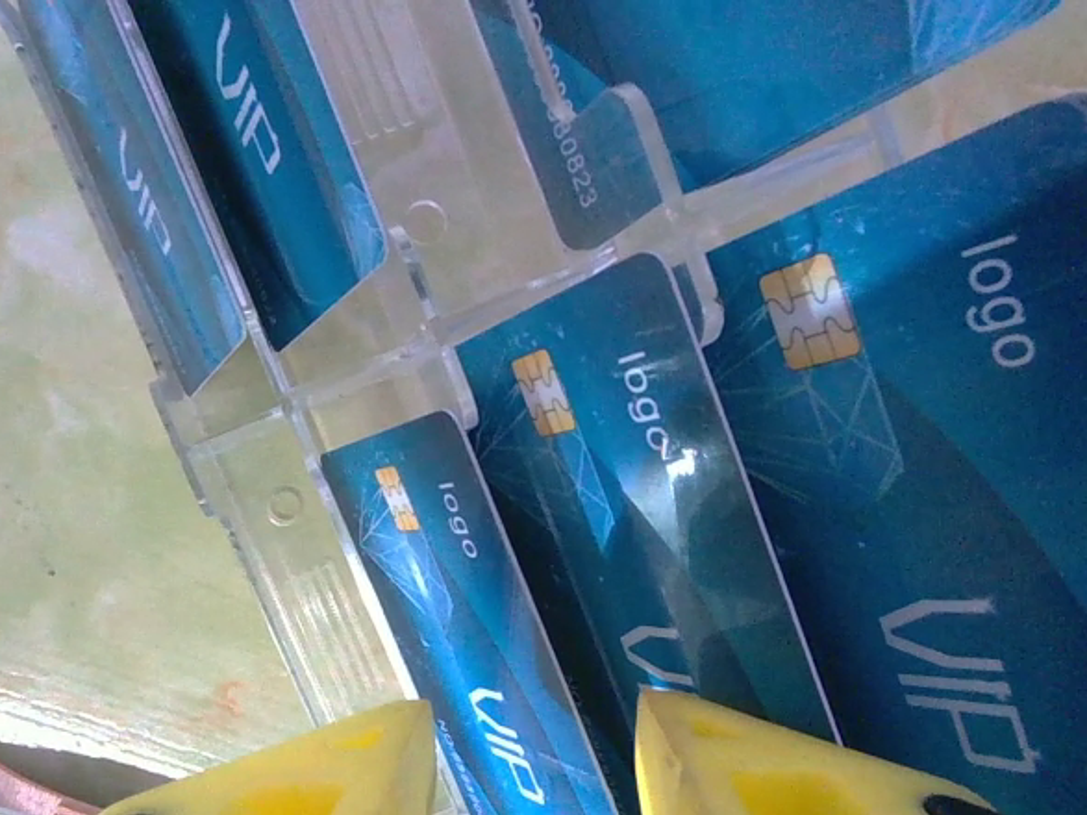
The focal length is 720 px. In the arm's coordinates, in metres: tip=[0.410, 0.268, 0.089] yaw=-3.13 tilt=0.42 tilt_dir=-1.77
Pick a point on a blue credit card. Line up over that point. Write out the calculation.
Blue credit card: at (910, 360)
Where the gripper would land: (528, 698)
Error right in the picture ≈ 0.036 m
Error up in the picture ≈ 0.045 m
Picture right, in the arm's axes = (cos(yaw), sin(yaw)) = (cos(-3.13), sin(-3.13)) = (-1.000, -0.012)
Picture up, in the arm's axes = (-sin(yaw), cos(yaw)) = (0.012, -1.000)
Move = error right · picture right + error up · picture up = 0.036 · (-1.000, -0.012) + 0.045 · (0.012, -1.000) = (-0.035, -0.045) m
New position = tip + move = (0.410, 0.268) + (-0.035, -0.045) = (0.375, 0.223) m
Length of the move = √((-0.035)² + (-0.045)²) = 0.057 m
Lined up before moving (within 0.02 m)? 0.057 ≥ 0.02, so no
